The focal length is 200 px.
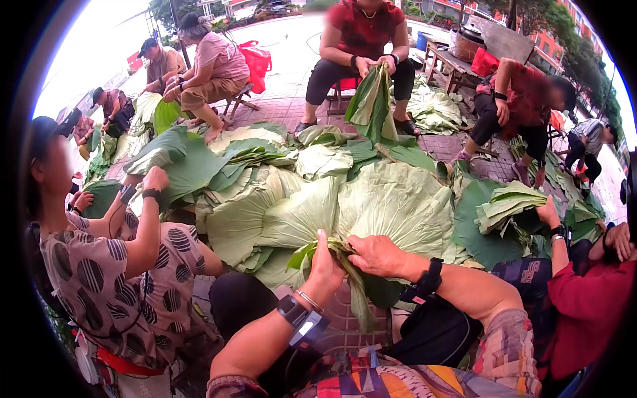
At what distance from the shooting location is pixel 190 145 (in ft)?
2.214

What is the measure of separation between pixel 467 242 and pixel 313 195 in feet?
2.052

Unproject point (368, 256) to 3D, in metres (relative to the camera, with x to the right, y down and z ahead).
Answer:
(0.061, 0.101, 0.339)

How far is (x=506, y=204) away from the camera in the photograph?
0.506 metres

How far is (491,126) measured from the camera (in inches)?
30.29

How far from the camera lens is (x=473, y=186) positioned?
795 mm

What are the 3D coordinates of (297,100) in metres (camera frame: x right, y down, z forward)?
(-0.274, -0.749, 1.418)

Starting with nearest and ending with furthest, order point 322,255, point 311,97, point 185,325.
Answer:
point 322,255
point 185,325
point 311,97

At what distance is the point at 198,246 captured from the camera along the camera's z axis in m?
0.478

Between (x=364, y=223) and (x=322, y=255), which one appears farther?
(x=364, y=223)

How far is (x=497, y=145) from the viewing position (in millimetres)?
1146

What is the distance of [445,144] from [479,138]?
1.080ft

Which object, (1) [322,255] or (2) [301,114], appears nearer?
(1) [322,255]

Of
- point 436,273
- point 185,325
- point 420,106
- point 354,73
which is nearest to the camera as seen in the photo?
point 436,273

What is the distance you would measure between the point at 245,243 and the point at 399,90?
1.109 metres

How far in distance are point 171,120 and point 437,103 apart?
6.582ft

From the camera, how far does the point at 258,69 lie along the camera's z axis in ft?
3.822

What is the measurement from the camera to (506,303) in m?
0.198

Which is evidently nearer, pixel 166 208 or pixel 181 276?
pixel 181 276

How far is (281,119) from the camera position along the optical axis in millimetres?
1291

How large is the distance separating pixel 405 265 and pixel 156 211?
57.8cm

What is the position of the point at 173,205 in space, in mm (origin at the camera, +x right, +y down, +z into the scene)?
(-525, 25, 517)

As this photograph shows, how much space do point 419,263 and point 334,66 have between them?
2.981ft
